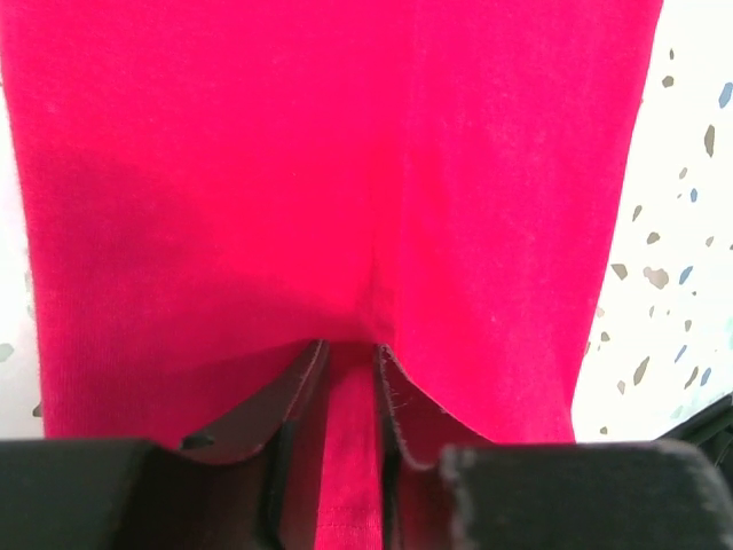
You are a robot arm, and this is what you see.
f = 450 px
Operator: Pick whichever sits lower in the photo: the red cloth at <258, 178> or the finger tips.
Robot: the finger tips
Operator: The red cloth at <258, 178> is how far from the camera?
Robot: 0.123 metres
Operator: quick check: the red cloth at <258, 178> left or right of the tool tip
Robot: left
